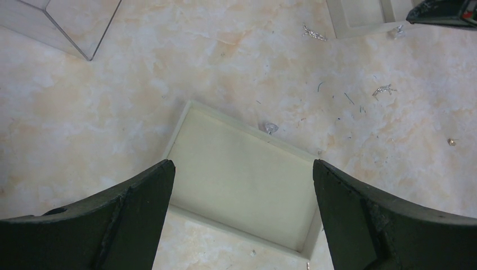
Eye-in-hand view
would 13 centimeters of forward travel leave the gripper short of the beige compartmented tray located at (244, 189)
Return a boolean.
Answer: False
